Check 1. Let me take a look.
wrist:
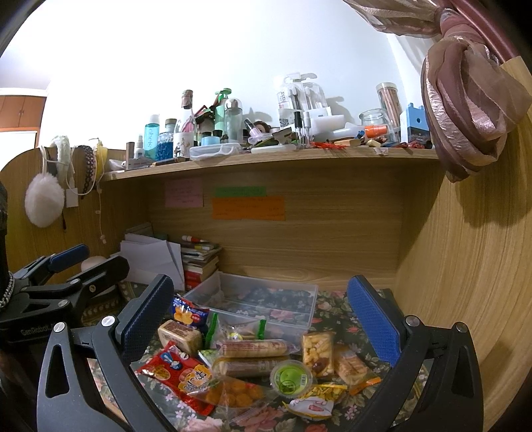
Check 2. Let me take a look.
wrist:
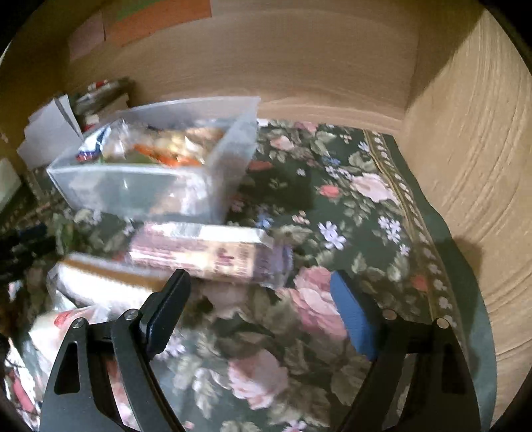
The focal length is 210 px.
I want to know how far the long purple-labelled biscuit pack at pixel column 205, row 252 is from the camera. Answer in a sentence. In this image, the depth of the long purple-labelled biscuit pack at pixel column 205, row 252 is roughly 130 mm.
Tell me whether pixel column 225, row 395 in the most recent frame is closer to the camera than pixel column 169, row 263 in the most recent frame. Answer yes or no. yes
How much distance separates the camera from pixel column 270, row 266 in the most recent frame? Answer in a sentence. Pixel column 270, row 266 in the most recent frame sits 127 mm from the camera.
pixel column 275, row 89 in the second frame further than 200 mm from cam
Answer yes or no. yes
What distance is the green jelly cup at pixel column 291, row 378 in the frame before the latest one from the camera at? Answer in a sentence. The green jelly cup at pixel column 291, row 378 in the frame before the latest one is at a depth of 215 mm.
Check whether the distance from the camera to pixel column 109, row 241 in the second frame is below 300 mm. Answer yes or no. yes
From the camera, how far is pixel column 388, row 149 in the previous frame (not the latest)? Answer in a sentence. Pixel column 388, row 149 in the previous frame (not the latest) appears at a camera distance of 243 mm.
